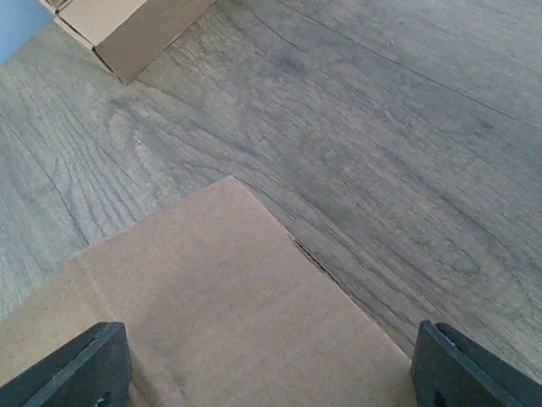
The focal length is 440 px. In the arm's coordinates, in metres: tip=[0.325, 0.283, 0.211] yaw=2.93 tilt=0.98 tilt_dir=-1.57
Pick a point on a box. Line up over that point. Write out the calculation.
Box: pixel (135, 9)
Going straight down, the gripper lands at: (277, 351)
Offset right in the picture ≈ -0.182 m
Offset up in the picture ≈ 0.341 m
Picture right, in the arm's axes = (cos(yaw), sin(yaw)) = (cos(2.93), sin(2.93)) = (-0.978, 0.210)
Picture up, in the arm's axes = (-sin(yaw), cos(yaw)) = (-0.210, -0.978)
Move = offset right × picture right + offset up × picture up = -0.182 × (-0.978, 0.210) + 0.341 × (-0.210, -0.978) = (0.106, -0.372) m
Goal = tip + move = (0.325, 0.283) + (0.106, -0.372) = (0.431, -0.089) m
Length of the move = √(0.106² + (-0.372)²) = 0.387 m
Already lined up (within 0.02 m)? 0.387 ≥ 0.02, so no
